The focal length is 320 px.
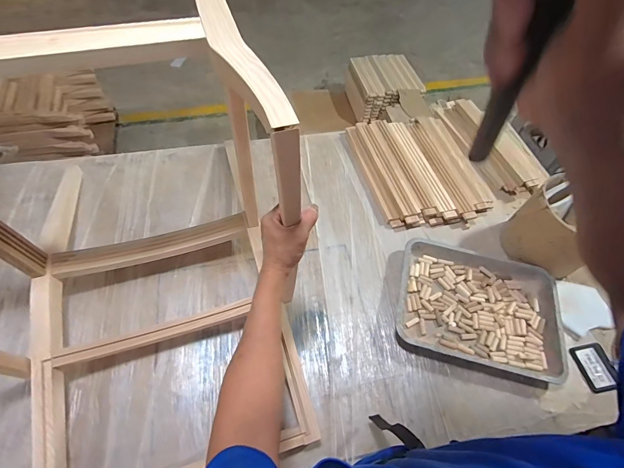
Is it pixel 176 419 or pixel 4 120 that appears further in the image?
pixel 4 120

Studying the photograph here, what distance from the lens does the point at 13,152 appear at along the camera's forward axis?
4.064 feet

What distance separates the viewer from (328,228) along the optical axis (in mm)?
923

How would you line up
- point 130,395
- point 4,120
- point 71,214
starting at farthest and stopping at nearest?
point 4,120, point 71,214, point 130,395

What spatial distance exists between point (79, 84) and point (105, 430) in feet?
6.451

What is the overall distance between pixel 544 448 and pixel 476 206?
0.783 m

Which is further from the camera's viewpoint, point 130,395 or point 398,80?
point 398,80

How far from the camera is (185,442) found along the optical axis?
0.637 m

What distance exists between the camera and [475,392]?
2.274 ft

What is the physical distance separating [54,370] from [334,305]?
589mm

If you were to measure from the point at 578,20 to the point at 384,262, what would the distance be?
0.752m

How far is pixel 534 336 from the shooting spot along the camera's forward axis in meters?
0.766

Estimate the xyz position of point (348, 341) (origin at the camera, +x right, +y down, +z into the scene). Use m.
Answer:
(0.089, 0.256, 0.753)

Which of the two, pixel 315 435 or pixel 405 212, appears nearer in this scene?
pixel 315 435

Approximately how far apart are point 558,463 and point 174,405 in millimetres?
669

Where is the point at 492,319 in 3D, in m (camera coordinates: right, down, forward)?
(0.451, 0.213, 0.784)

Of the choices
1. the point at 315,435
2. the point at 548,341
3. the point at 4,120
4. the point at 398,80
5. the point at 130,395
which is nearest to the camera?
the point at 315,435

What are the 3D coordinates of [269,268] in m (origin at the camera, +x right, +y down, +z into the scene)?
(-0.064, 0.053, 0.491)

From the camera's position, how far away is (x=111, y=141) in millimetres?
2073

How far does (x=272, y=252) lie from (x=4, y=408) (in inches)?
26.45

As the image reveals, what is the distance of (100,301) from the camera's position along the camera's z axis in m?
0.776

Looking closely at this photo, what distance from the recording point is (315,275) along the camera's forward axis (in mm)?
836

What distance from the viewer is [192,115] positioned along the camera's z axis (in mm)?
2400
